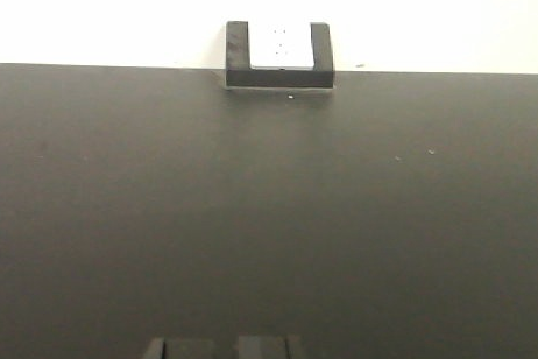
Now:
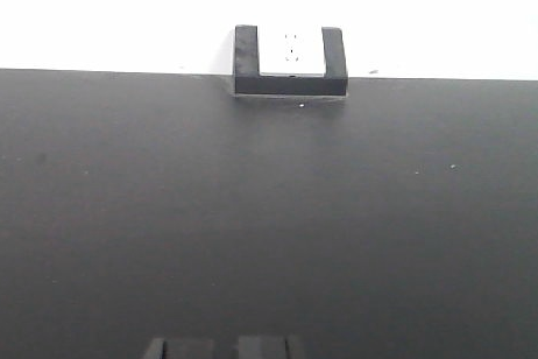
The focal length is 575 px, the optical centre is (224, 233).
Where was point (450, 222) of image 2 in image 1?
[426, 201]
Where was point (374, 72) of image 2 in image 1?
[360, 66]
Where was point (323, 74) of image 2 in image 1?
[311, 67]
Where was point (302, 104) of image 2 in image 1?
[291, 95]
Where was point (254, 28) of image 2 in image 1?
[245, 24]
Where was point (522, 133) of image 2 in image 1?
[499, 122]
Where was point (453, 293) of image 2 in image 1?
[426, 263]
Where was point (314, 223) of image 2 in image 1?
[300, 203]
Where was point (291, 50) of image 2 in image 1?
[280, 44]
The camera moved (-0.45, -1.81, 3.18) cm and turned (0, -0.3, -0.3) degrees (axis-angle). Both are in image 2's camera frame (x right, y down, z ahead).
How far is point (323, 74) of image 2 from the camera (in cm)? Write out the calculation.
In image 1: (311, 67)
Lens distortion: small
Without the rotation = (311, 67) rotated by (0, 0.3, 0.3) degrees = (315, 67)
Shift in x = 315 - 323 = -8 px, too small to triangulate
Depth by eye ≈ 74.1 cm
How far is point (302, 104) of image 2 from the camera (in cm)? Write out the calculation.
In image 1: (291, 95)
Lens distortion: small
Without the rotation = (291, 95) rotated by (0, 0.3, 0.3) degrees = (295, 95)
Shift in y = 95 - 104 = -9 px, too small to triangulate
Depth by eye ≈ 72.3 cm
